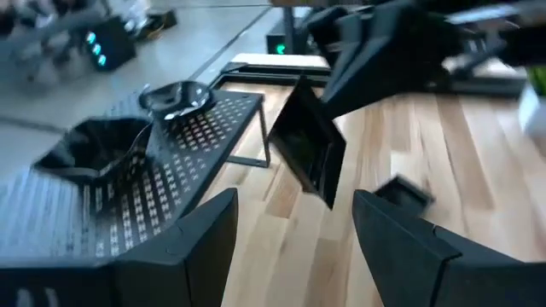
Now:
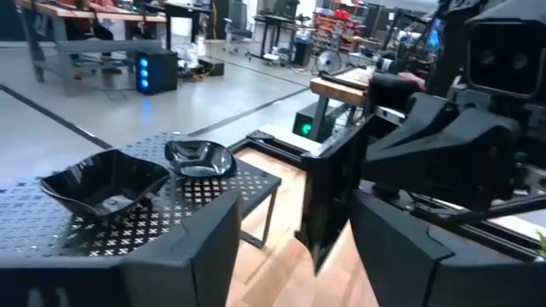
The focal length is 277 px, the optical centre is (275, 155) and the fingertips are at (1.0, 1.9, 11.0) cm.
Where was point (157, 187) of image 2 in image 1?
[143, 138]
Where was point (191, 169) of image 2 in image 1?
[173, 113]
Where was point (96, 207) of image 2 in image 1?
[95, 173]
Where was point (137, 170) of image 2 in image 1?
[118, 130]
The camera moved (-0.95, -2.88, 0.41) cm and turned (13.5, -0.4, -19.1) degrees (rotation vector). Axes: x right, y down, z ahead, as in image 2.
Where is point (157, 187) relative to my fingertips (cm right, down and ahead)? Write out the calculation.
Match in image 1: (143, 138)
Lens distortion: small
With the camera's turn undone = (143, 138) rotated by (-13.5, 0.4, 19.1) degrees = (148, 160)
Shift in y = 160 − 187 = -27 px
Pixels from centre = 160 − 155 = 5 px
Depth = (focal length × move down − pixels from centre × move ahead) ÷ shift = (277 × (-2.88) − 5 × 0.41) ÷ (-27) = (-797.76 − 2.05) ÷ (-27) = -799.81 ÷ (-27) = 29.6 cm
Right of the camera = (x − centre x) × depth ÷ focal length = (157 − 275) × 29.6 ÷ 277 = -12.6 cm
Down from the camera = (y − centre y) × depth ÷ focal length = (187 − 155) × 29.6 ÷ 277 = 3.4 cm
From the fingertips = (right, down, depth) − fingertips = (-12.6, 3.4, 29.6) − (1.0, 1.9, 11.0) = (-13.6, 1.5, 18.6) cm
Between the fingers? no
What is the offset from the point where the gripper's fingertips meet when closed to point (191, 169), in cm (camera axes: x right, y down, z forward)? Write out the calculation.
Match in image 1: (173, 113)
Lens distortion: small
With the camera's turn undone = (173, 113) rotated by (-13.5, 0.4, 19.1) degrees = (186, 147)
Shift in y = 147 − 169 = -22 px
Pixels from centre = 147 − 155 = -8 px
Depth = (focal length × move down − pixels from centre × move ahead) ÷ shift = (277 × (-2.88) − (-8) × 0.41) ÷ (-22) = (-797.76 − (-3.28)) ÷ (-22) = -794.48 ÷ (-22) = 36.1 cm
Right of the camera = (x − centre x) × depth ÷ focal length = (191 − 275) × 36.1 ÷ 277 = -10.9 cm
Down from the camera = (y − centre y) × depth ÷ focal length = (169 − 155) × 36.1 ÷ 277 = 1.8 cm
From the fingertips = (right, down, depth) − fingertips = (-10.9, 1.8, 36.1) − (1.0, 1.9, 11.0) = (-11.9, -0.1, 25.1) cm
Between the fingers? no
